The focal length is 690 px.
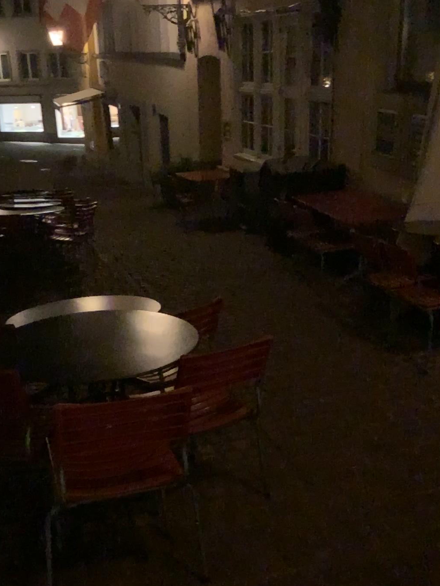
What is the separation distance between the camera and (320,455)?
10.6 feet

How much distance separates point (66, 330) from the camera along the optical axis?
108 inches

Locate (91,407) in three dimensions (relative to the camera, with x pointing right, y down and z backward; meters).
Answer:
(-0.38, 0.34, -2.00)

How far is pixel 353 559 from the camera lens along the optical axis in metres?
2.46

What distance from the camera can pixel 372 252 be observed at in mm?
4572

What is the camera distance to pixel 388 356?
4.44m

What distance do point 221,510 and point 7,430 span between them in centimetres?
92

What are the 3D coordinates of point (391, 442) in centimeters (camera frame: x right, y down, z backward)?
(83, 73, -332)

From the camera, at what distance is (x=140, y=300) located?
3139 mm

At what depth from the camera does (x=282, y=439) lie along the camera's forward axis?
3399mm

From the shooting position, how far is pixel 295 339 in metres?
4.84

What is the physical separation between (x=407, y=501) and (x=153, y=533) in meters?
1.05

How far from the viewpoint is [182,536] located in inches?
103

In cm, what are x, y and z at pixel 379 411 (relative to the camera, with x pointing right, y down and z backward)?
(85, 63, -369)
